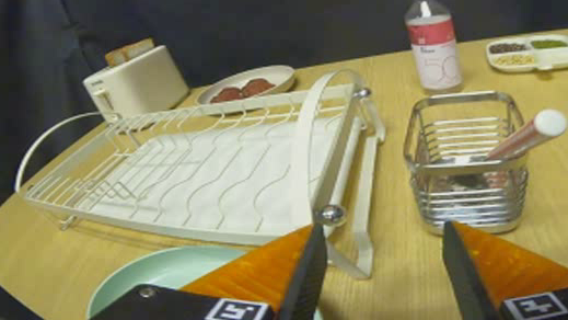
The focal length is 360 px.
**Question:** What is the depth separation between the point at (430, 283) and the white toaster at (136, 81), the farther of the two?
a: 207 millimeters
b: 903 millimeters
c: 99 millimeters
d: 432 millimeters
**Answer:** d

**Question:** Looking at this photo, is the point at (538, 32) farther from the camera than the point at (554, 70)?
a: Yes
b: No
**Answer:** a

**Question:** From where this photo was taken, how far away is the point at (413, 78)?
a: 525 millimeters
b: 1956 millimeters
c: 1013 millimeters
d: 3777 millimeters
**Answer:** a

**Question:** Looking at this photo, what's the depth of the point at (429, 195)?
a: 393 millimeters
b: 149 millimeters
c: 242 millimeters
**Answer:** c

**Question:** Under 200 millimeters from the camera, the point at (361, 170)?
a: No
b: Yes
**Answer:** a

